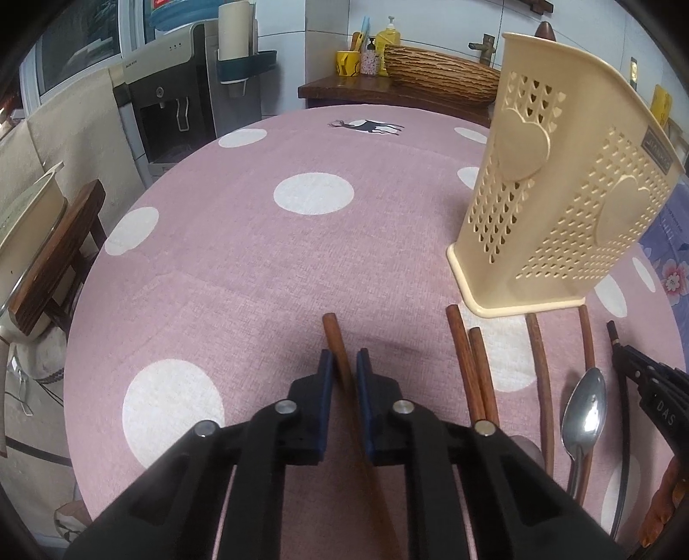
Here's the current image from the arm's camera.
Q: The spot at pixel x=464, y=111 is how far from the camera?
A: About 503 mm.
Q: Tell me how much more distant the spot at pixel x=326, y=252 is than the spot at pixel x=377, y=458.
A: Estimated 111 mm.
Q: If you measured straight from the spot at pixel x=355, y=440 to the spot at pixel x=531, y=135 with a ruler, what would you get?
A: 156 mm
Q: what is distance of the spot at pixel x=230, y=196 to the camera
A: It's about 216 mm away.
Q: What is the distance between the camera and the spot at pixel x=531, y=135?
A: About 77 mm from the camera.
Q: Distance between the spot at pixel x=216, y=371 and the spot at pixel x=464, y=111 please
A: Estimated: 723 mm.
